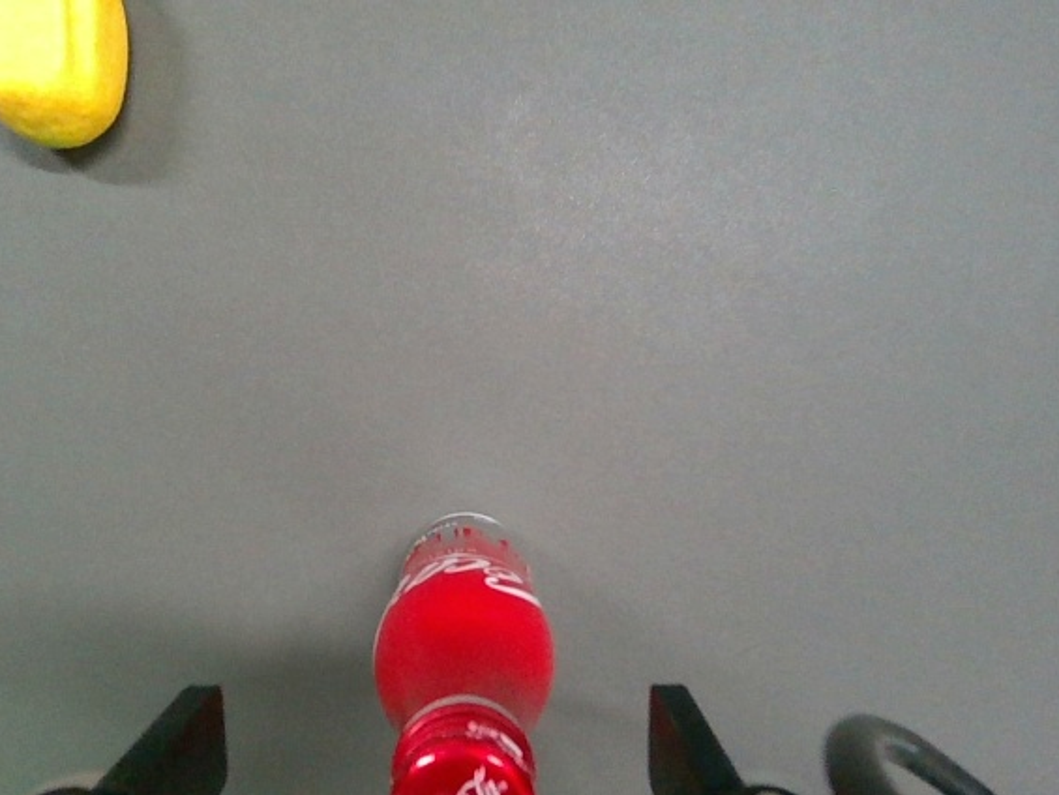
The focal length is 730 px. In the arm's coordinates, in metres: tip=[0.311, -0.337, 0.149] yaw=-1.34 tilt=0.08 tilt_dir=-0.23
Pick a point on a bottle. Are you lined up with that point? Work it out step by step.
Bottle: at (462, 741)
Going straight down, the gripper lands at: (428, 698)
Error right in the image ≈ 0.007 m
Error up in the image ≈ 0.002 m
Image right, in the arm's axes = (cos(yaw), sin(yaw)) = (cos(-1.34), sin(-1.34)) = (0.229, -0.973)
Image up, in the arm's axes = (-sin(yaw), cos(yaw)) = (0.973, 0.229)
Move = error right * image right + error up * image up = 0.007 * (0.229, -0.973) + 0.002 * (0.973, 0.229) = (0.004, -0.006) m
Goal = tip + move = (0.311, -0.337) + (0.004, -0.006) = (0.315, -0.343) m
Length of the move = sqrt(0.004^2 + (-0.006)^2) = 0.007 m
Lined up (within 0.02 m)? 0.007 < 0.02, so yes
